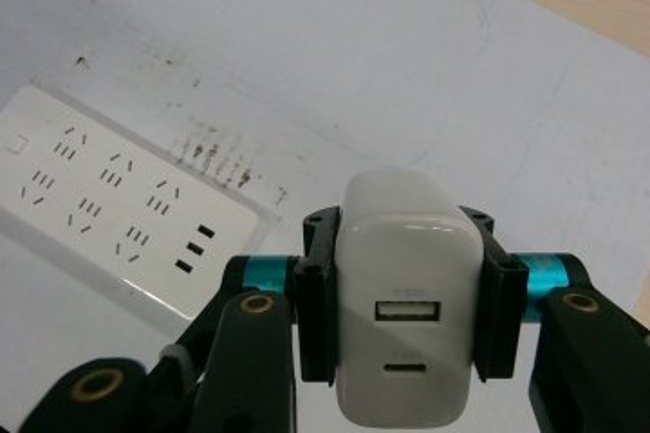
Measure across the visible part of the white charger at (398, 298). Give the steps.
True size ≈ 2.8 cm
Opposite edges: (338, 298), (475, 298)
Apparent size = 475 − 338 = 137 px
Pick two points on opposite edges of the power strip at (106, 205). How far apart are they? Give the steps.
True size ≈ 8.7 cm
Opposite edges: (79, 254), (141, 146)
Apparent size = √((141 − 79)² + (254 − 146)²) = 125 px
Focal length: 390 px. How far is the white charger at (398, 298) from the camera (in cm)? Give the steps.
Depth = focal length × true size ÷ apparent size = 390 × 2.8 ÷ 137 = 8.0 cm
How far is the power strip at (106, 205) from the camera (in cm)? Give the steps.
Depth = focal length × true size ÷ apparent size = 390 × 8.7 ÷ 125 = 27.1 cm
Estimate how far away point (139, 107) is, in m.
0.324
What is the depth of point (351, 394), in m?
0.088
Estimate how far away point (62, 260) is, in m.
0.299
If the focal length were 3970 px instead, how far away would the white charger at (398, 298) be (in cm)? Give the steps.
Depth = focal length × true size ÷ apparent size = 3970 × 2.8 ÷ 137 = 81.1 cm
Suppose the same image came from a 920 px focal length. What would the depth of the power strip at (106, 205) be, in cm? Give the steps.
Depth = focal length × true size ÷ apparent size = 920 × 8.7 ÷ 125 = 64.0 cm
